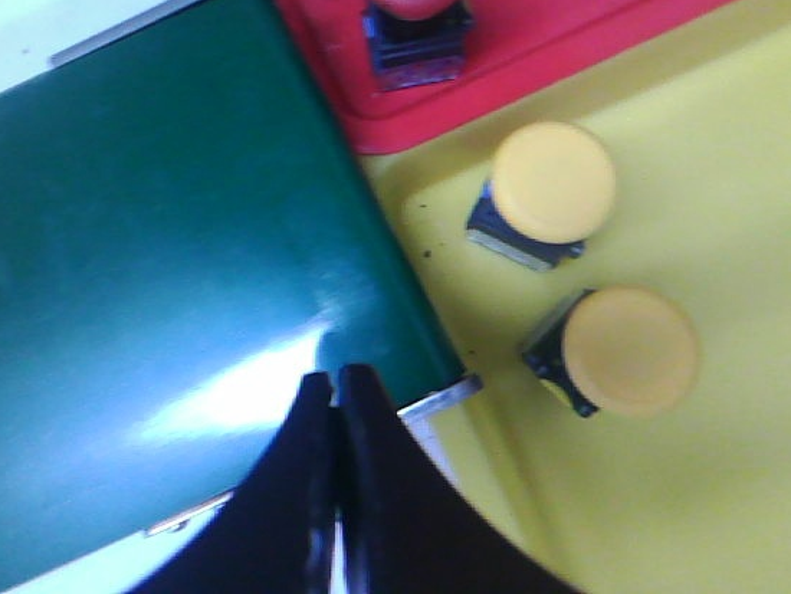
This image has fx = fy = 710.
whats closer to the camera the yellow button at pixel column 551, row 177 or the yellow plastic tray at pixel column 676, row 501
The yellow button
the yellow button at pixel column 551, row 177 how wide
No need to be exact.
Roughly 4 centimetres
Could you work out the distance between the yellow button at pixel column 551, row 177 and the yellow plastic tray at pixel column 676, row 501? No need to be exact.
Roughly 14 centimetres
